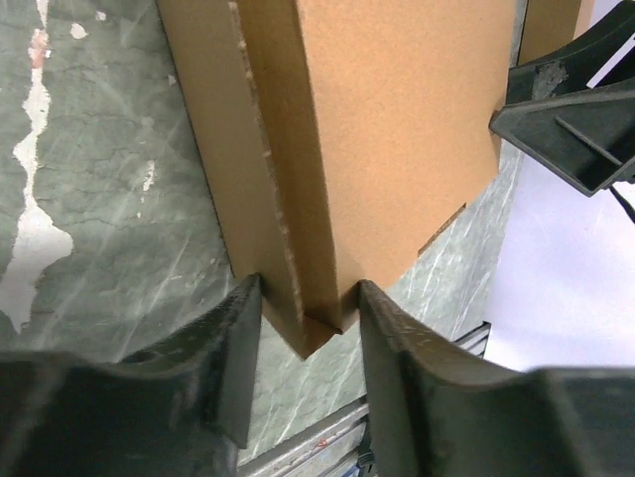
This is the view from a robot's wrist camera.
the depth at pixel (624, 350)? The range from the camera to pixel (624, 350) is 53.1 cm.
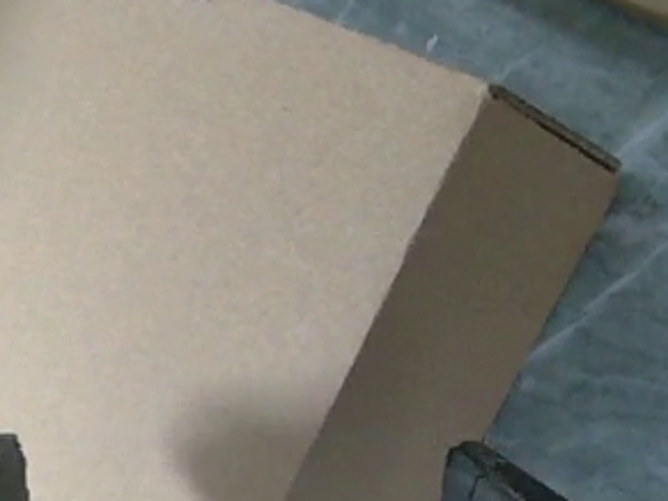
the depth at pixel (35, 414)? The range from the camera to pixel (35, 414) is 18.0 cm.
